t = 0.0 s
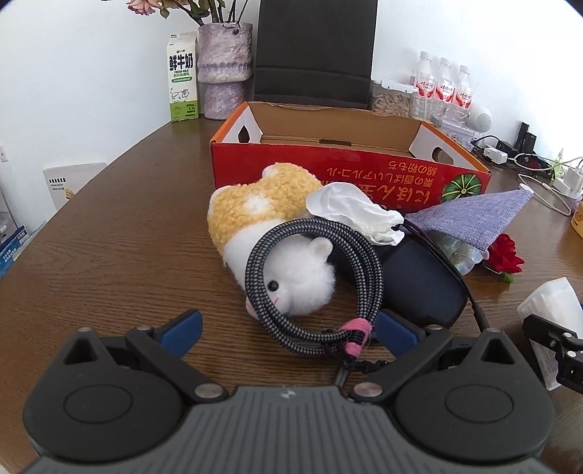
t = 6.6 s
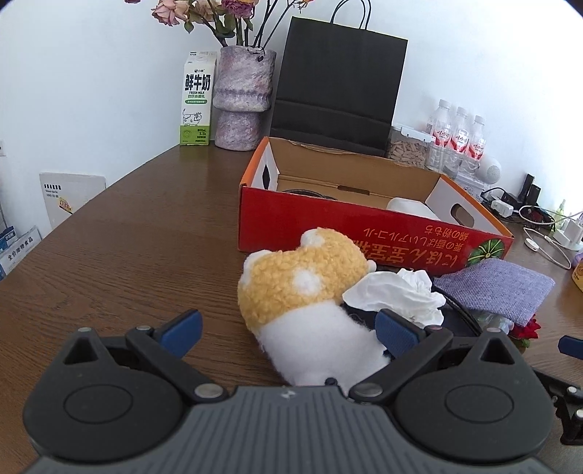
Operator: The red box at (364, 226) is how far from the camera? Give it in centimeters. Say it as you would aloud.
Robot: twenty-five centimetres
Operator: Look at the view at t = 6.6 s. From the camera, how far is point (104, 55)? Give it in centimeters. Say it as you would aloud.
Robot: fifty-three centimetres
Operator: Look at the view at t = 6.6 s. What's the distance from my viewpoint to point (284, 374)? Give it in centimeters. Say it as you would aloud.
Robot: fourteen centimetres
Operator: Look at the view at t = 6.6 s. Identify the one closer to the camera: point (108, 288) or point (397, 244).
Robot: point (108, 288)
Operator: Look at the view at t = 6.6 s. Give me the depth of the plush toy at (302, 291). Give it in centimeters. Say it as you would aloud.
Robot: sixteen centimetres
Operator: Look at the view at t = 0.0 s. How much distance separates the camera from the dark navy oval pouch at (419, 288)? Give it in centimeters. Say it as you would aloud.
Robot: eighteen centimetres
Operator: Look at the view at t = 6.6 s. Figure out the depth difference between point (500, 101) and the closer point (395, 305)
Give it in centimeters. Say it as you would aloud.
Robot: thirty-six centimetres
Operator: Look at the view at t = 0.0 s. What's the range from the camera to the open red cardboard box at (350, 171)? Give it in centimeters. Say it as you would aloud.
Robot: twenty-seven centimetres
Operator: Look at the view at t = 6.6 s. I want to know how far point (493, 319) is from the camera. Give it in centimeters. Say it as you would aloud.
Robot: eighteen centimetres
